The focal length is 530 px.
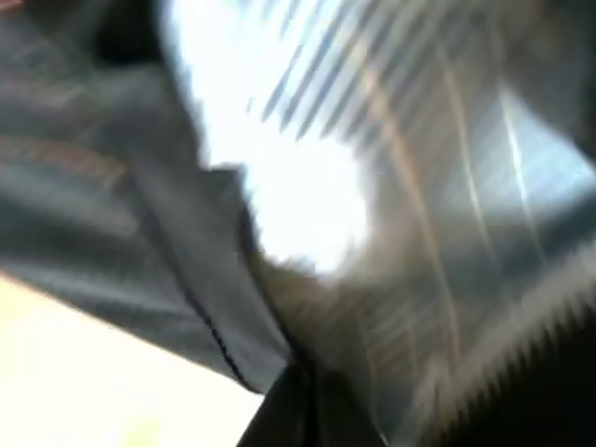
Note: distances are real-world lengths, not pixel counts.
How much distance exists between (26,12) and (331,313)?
0.089 metres

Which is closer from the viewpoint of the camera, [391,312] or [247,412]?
[391,312]

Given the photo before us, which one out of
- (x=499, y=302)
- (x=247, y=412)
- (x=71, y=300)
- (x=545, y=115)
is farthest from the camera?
(x=247, y=412)

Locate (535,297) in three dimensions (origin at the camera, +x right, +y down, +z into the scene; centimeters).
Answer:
(5.3, 1.7, 11.6)

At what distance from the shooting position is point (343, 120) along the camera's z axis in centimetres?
9.9

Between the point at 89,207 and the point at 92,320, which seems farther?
the point at 92,320

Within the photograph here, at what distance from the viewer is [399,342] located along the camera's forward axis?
0.128 meters

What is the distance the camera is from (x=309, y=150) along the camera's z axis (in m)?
0.104

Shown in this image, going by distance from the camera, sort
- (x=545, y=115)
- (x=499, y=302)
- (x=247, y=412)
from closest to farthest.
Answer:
(x=545, y=115), (x=499, y=302), (x=247, y=412)

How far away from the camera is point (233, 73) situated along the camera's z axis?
9.6cm

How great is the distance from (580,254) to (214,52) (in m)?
0.084

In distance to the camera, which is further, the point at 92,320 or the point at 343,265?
the point at 92,320

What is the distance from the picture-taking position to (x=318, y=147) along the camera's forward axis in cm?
10.3

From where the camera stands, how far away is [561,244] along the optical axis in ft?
0.353

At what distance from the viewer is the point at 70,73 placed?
0.334 feet

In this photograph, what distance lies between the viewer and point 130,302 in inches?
5.59

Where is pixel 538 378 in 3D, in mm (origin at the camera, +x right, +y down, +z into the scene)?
(60, 38, 129)

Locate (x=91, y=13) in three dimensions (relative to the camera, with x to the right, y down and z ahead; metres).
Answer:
(-0.037, -0.038, 0.093)

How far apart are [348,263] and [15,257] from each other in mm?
88

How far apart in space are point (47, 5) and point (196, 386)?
0.380 ft

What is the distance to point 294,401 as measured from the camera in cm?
7.8

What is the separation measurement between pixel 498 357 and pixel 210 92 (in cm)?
9.2

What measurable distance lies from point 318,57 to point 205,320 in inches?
3.08
